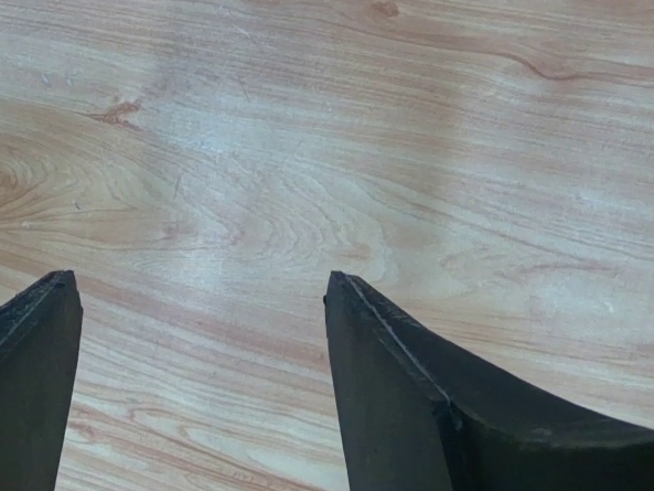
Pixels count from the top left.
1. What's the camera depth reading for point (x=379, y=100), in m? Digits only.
0.265
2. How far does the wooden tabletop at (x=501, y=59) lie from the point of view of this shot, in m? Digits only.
0.256
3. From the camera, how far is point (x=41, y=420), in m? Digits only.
0.110
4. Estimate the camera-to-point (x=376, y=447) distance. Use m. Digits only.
0.107
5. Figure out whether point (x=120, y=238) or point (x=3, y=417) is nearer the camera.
point (x=3, y=417)
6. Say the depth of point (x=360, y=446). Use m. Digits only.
0.117
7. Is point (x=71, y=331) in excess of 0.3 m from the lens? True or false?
false
